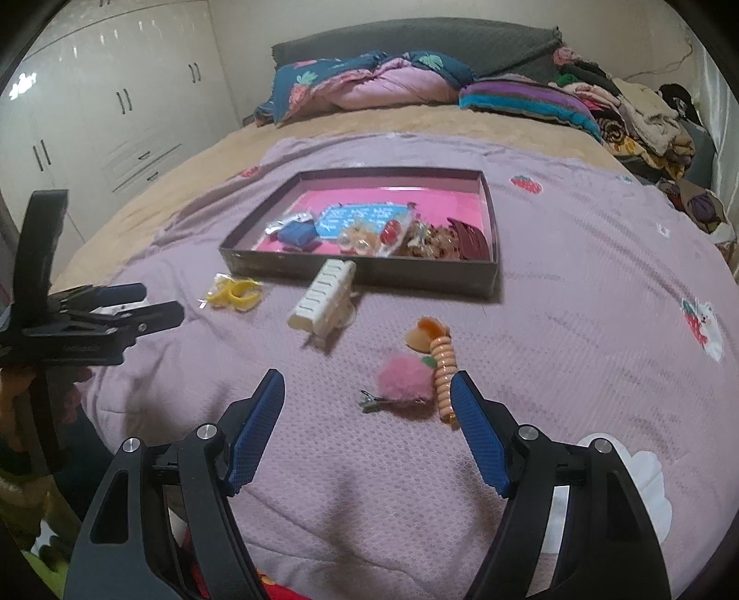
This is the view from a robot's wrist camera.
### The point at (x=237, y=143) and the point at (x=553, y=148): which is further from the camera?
Probably the point at (x=237, y=143).

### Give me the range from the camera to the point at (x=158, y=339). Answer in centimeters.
Somewhere near 26.3 cm.

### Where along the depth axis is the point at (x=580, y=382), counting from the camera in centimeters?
About 16.6 cm from the camera.

